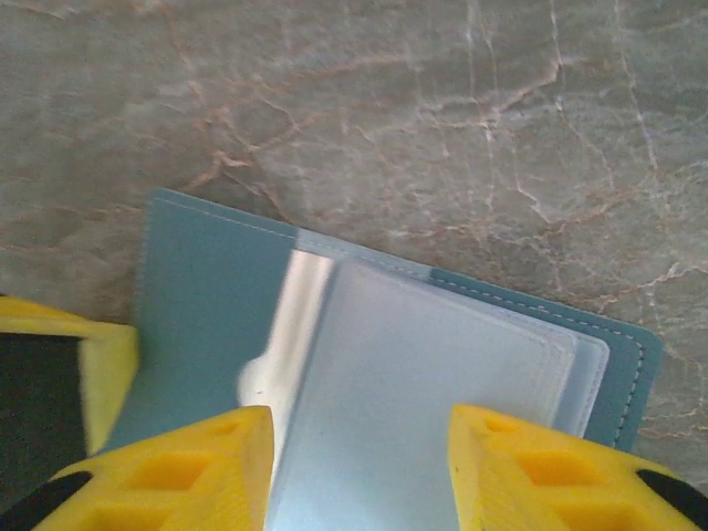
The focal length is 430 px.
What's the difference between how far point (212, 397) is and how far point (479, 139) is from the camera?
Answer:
2.5 centimetres
